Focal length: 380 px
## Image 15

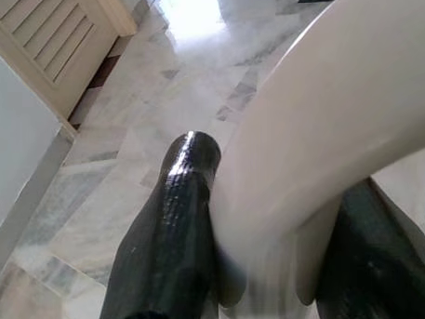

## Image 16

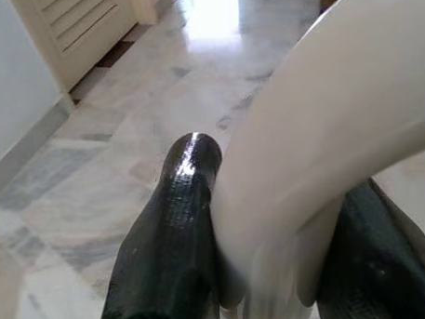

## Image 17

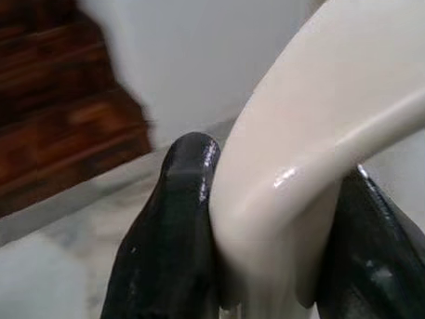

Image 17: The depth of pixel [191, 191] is 2.5 inches.
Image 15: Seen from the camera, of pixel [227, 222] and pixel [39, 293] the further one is pixel [39, 293].
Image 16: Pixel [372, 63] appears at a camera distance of 2.7 inches.
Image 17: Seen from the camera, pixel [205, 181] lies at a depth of 2.7 inches.
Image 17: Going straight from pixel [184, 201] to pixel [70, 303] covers 36.9 inches.
